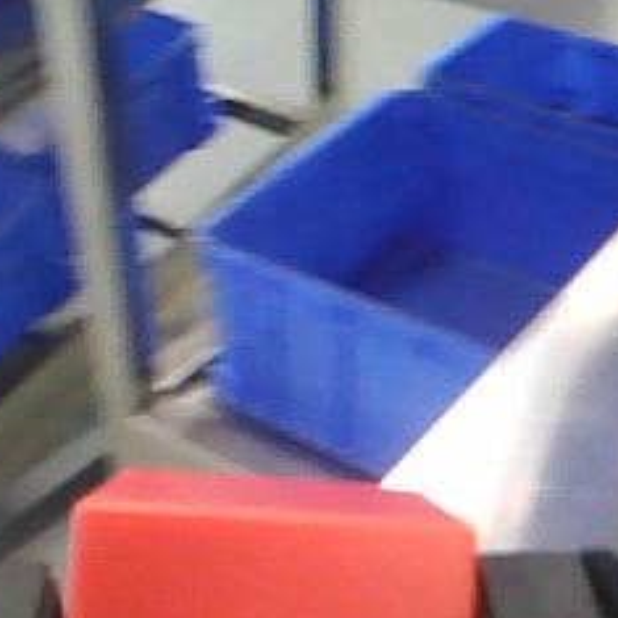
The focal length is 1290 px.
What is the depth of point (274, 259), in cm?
111.3
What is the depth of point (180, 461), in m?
1.070
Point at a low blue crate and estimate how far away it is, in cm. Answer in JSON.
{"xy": [374, 269], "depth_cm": 123.9}
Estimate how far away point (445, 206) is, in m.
1.235
